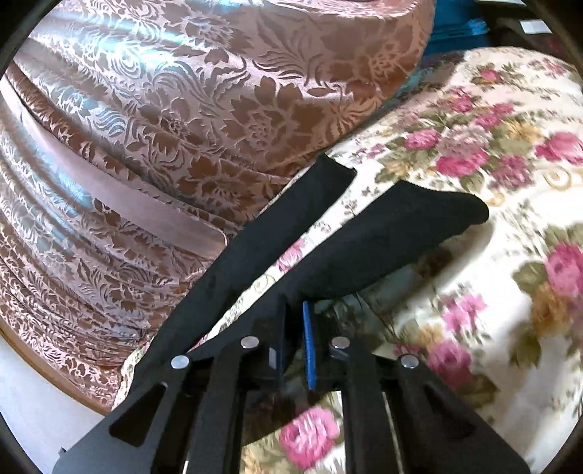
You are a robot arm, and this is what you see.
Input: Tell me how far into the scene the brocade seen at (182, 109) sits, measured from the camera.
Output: 13.7 inches
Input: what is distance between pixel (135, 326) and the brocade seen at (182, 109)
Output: 26.5 inches
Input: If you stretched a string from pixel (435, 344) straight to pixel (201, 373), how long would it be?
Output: 5.3 inches
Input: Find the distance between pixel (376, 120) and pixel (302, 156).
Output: 7.0 inches
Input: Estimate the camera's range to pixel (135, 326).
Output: 23.1 inches
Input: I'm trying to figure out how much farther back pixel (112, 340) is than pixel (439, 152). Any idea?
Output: 14.6 inches
